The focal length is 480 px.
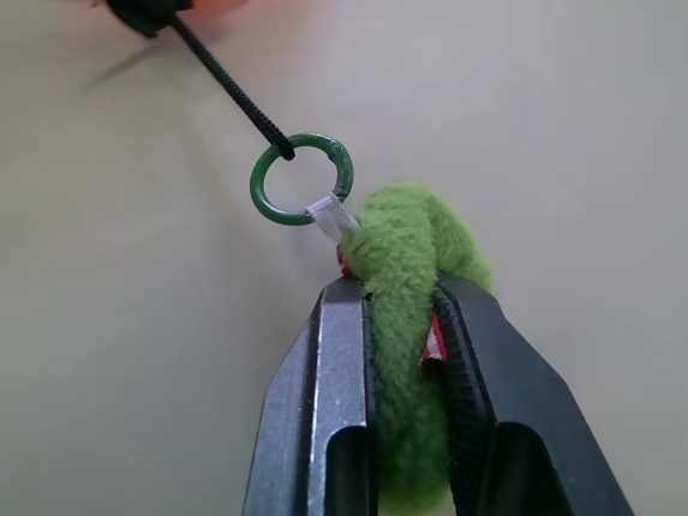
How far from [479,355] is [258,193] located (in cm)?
5.7

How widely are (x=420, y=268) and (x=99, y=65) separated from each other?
11.5 cm

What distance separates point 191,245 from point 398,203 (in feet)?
0.182

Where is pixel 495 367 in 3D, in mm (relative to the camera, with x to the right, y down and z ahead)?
(20, 15, 63)

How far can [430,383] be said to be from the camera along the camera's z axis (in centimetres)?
7.1

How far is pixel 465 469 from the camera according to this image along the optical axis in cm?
6.3

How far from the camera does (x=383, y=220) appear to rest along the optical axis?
0.089 m

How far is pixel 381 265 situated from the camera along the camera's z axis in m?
0.082

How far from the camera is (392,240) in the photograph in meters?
0.085

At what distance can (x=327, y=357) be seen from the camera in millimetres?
66

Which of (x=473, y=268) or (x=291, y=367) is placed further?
(x=473, y=268)

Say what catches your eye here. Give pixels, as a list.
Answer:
- small green ring (301, 180)

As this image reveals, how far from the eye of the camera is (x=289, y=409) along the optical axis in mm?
61

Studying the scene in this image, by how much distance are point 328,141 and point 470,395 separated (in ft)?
0.200

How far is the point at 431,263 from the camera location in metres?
0.084

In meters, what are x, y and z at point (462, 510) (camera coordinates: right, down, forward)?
(0.017, 0.036, 0.066)

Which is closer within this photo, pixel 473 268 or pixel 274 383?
pixel 274 383
